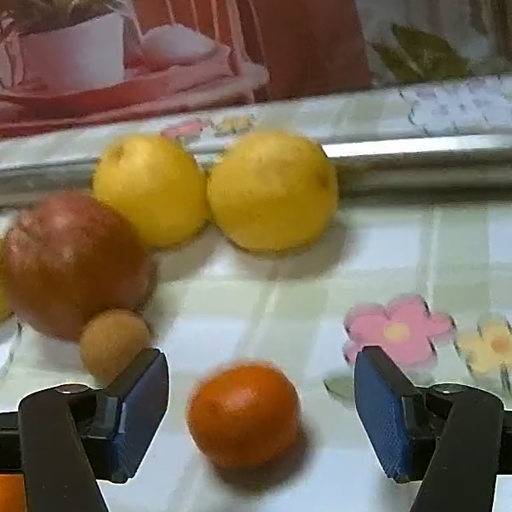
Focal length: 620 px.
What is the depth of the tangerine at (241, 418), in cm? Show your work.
True size ≈ 3.6 cm
Endpoints: (194, 442), (296, 391)
Size in pixels = √((296 − 194)² + (442 − 391)²) = 114 px
Distance from the camera = focal length × true size ÷ size in pixels = 620 × 3.6 ÷ 114 = 19.6 cm
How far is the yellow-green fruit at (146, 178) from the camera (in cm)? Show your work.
True size ≈ 6.1 cm
Endpoints: (109, 145), (202, 228)
Size in pixels = √((202 − 109)² + (228 − 145)²) = 125 px
Distance from the camera = focal length × true size ÷ size in pixels = 620 × 6.1 ÷ 125 = 30.3 cm
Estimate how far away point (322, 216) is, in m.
0.27
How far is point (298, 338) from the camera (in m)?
0.24
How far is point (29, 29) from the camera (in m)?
0.70
